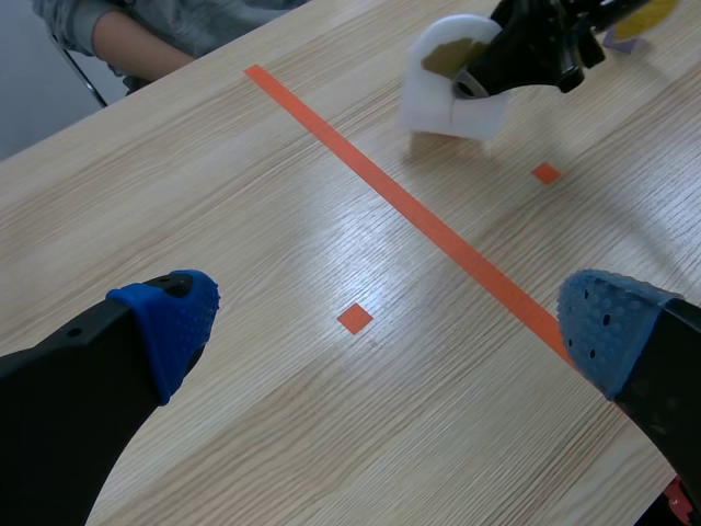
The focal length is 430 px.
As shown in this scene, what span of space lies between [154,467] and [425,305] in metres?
0.221

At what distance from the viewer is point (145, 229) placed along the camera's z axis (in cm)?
38.9

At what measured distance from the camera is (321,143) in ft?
1.365

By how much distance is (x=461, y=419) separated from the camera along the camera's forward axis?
0.937 ft

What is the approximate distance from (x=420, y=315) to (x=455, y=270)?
47 mm

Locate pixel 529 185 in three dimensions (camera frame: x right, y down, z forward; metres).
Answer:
(0.150, -0.074, 0.368)

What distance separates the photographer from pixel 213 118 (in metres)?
0.449

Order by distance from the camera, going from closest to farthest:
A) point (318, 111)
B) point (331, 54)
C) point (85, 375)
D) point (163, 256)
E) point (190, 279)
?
point (85, 375), point (190, 279), point (163, 256), point (318, 111), point (331, 54)

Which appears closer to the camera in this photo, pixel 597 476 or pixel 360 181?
pixel 597 476

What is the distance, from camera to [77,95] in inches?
30.72

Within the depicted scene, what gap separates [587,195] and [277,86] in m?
0.327

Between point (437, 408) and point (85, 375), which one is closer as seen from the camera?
point (85, 375)

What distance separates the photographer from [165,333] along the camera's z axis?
8.9cm

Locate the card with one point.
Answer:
(449,80)

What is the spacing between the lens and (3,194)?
1.406ft

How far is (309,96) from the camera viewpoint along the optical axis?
1.473 feet

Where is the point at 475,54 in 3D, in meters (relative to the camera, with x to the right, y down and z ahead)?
(0.088, -0.157, 0.308)

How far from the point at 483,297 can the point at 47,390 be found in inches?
11.72
